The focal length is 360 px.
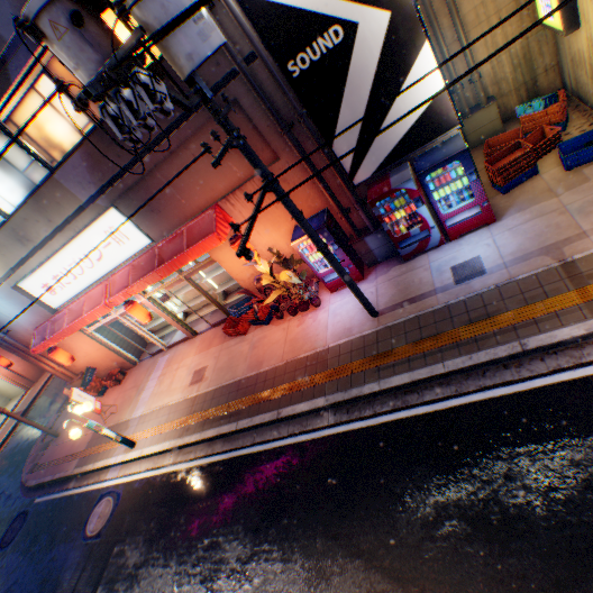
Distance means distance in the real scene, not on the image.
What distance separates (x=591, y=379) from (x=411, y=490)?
10.9 ft

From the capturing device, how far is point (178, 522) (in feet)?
28.6

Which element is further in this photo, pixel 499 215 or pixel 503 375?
pixel 499 215

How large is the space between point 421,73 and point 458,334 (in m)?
5.27

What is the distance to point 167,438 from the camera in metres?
11.0

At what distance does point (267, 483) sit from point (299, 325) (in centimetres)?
438

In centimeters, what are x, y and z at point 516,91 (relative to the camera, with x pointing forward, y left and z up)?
(1031, -642, 596)

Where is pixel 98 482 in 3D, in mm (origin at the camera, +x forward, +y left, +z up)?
(12228, 6590, -6233)

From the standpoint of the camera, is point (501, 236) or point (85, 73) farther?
point (501, 236)

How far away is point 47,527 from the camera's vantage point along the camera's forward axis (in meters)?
12.3

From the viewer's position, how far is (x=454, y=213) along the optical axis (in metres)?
8.38

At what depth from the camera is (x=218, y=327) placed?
45.5 feet

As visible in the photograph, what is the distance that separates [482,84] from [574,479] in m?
10.5

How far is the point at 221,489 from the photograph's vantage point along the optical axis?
8.54 metres

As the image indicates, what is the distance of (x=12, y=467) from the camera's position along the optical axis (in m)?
18.0

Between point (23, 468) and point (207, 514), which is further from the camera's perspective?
point (23, 468)

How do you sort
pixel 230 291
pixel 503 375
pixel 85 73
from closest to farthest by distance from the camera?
1. pixel 85 73
2. pixel 503 375
3. pixel 230 291

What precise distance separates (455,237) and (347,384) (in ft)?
14.9

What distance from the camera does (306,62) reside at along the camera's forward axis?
7383mm

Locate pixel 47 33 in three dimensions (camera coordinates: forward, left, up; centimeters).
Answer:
(483, 311, 331)

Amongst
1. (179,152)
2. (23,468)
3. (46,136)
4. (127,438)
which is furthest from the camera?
(23,468)

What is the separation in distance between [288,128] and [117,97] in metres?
4.42

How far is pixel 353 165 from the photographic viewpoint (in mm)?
8657
